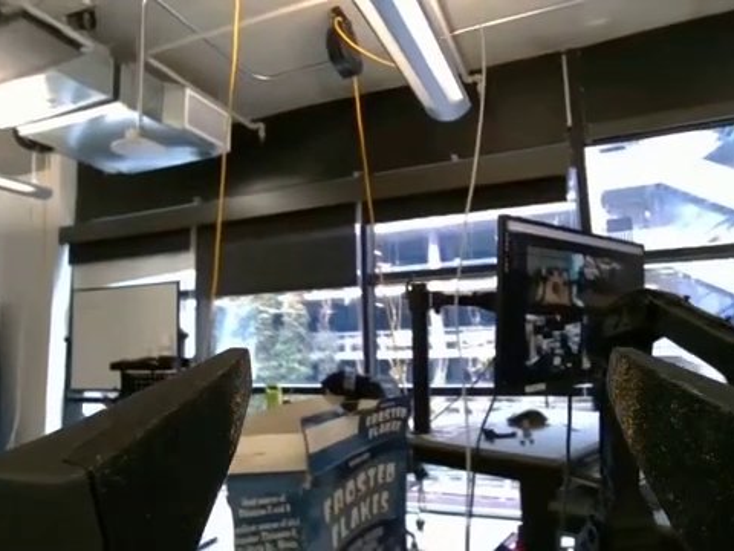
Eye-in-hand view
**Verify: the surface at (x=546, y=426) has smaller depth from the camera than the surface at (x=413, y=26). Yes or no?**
yes

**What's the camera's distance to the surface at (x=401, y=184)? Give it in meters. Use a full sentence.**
The camera's distance to the surface at (x=401, y=184) comes out to 3.45 m.

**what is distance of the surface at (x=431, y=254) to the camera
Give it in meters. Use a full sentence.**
Measured from the camera, the surface at (x=431, y=254) is 3.39 m away.

